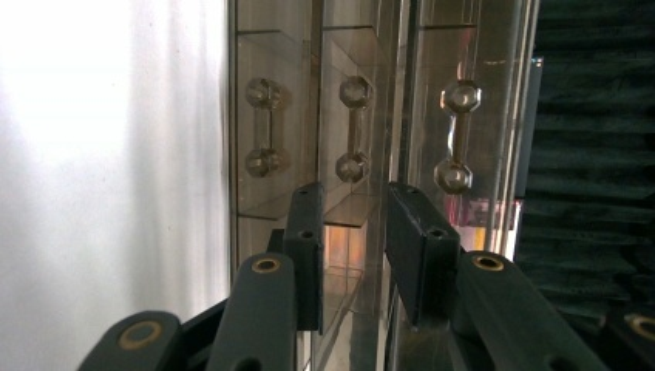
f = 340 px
**Question:** Estimate how far from the lens point (84, 107) is. In inches, please. Answer in JSON.
**Answer:** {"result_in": 3.1}

**Question:** Give the depth of point (555, 150) relative to the camera. In inches, please. Answer in JSON.
**Answer:** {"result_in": 59.0}

**Question:** What's the distance to point (607, 245) from the camera position (inches)? Answer in JSON.
**Answer:** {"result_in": 59.7}

